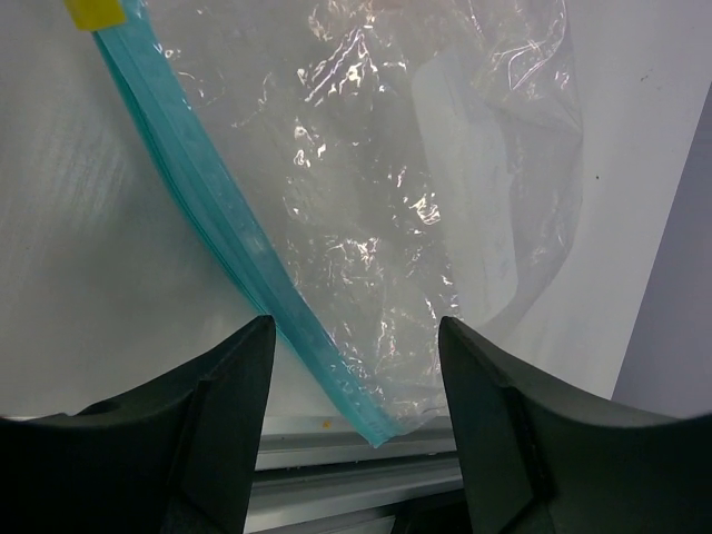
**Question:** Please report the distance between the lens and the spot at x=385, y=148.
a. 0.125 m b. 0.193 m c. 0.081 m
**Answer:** b. 0.193 m

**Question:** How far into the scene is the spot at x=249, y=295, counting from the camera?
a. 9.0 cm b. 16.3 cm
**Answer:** b. 16.3 cm

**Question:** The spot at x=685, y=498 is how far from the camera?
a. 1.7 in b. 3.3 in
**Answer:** a. 1.7 in

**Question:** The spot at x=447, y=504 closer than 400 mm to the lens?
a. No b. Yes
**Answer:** b. Yes

